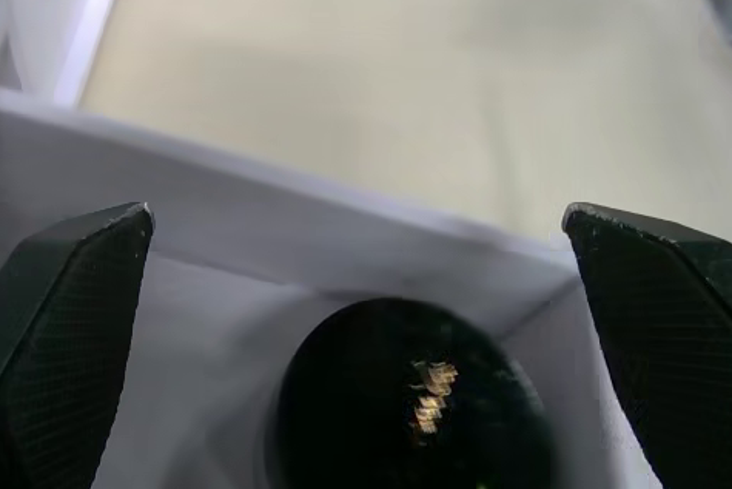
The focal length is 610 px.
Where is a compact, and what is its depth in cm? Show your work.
Location: (404, 440)
Edges: (276, 422), (546, 422)
Span in the image = 546 - 276 = 270 px
Real span ~ 4.6 cm
Distance = focal length * real span / span in the image = 610 * 4.6 / 270 = 10.4 cm
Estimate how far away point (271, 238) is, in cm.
13.2
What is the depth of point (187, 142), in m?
0.119
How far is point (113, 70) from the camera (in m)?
0.221
